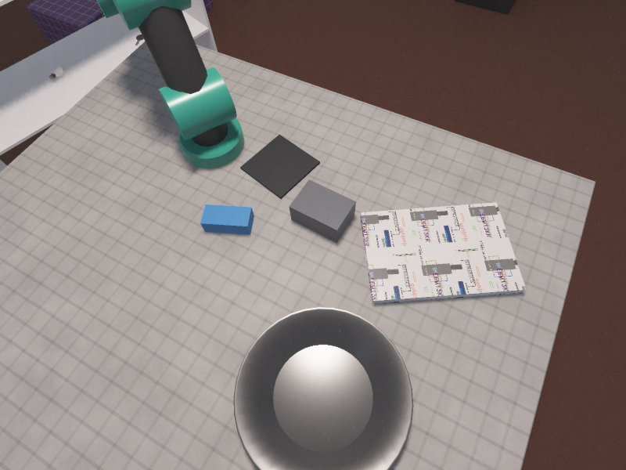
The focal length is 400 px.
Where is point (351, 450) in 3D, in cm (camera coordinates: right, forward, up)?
(4.7, 48.7, -26.2)

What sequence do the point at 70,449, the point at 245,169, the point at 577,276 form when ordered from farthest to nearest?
1. the point at 577,276
2. the point at 245,169
3. the point at 70,449

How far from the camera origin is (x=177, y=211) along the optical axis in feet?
2.209

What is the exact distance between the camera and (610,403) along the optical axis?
1222 millimetres

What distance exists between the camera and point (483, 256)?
594 millimetres

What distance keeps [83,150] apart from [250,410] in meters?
0.573

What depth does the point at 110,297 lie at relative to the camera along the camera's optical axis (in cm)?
60.4

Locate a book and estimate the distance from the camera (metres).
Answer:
[439,254], 0.598 metres

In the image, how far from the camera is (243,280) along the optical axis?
608 millimetres

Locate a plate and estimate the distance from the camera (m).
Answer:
[323, 395], 0.521 m

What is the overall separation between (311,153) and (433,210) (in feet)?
0.782

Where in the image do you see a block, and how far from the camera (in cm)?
[322, 211], 61.3 cm

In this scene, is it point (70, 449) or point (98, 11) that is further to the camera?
point (98, 11)

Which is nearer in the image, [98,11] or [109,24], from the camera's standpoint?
[109,24]

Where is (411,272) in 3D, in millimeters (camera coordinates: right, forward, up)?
(145, 586, -56)

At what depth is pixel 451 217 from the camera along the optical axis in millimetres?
628

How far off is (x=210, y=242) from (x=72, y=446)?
1.059ft

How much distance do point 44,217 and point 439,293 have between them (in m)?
0.657

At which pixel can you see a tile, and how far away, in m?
(280, 166), 0.704 m

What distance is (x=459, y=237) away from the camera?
610 mm

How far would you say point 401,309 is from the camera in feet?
1.891
